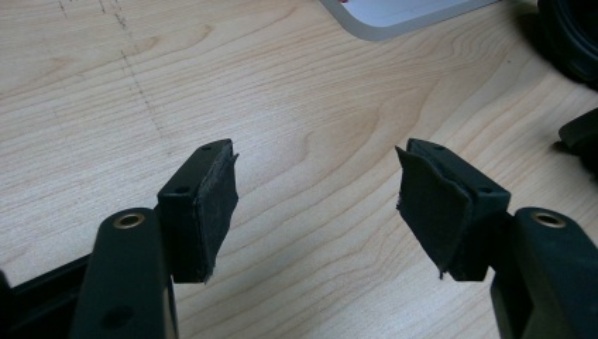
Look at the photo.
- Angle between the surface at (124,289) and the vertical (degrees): 53
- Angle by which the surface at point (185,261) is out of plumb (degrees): 42
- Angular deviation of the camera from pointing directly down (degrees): 29
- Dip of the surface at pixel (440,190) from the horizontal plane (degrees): 85
